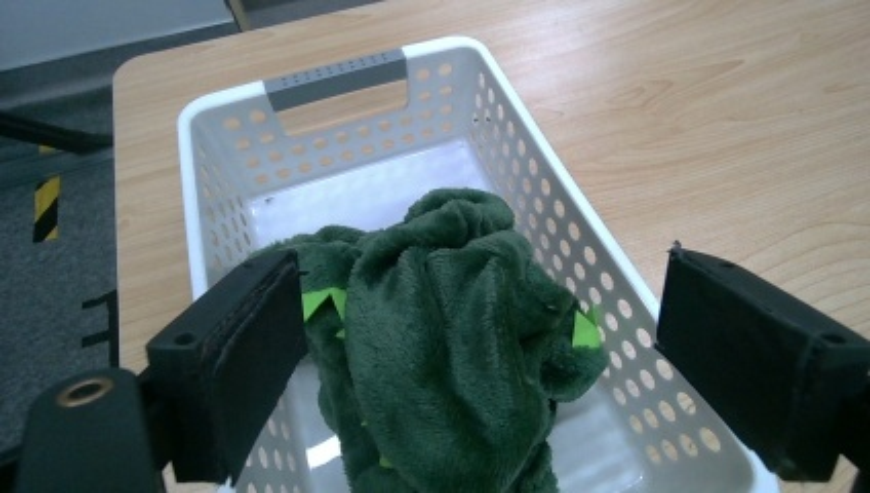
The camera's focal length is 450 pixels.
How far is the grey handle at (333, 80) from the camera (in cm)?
24.9
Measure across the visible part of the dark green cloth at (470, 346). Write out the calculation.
Physical size ≈ 11.5 cm
Edges: (323, 384), (573, 320)
Apparent size = √((573 − 323)² + (384 − 320)²) = 258 px
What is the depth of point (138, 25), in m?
1.175
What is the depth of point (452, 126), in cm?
30.1
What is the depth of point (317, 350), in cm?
18.7
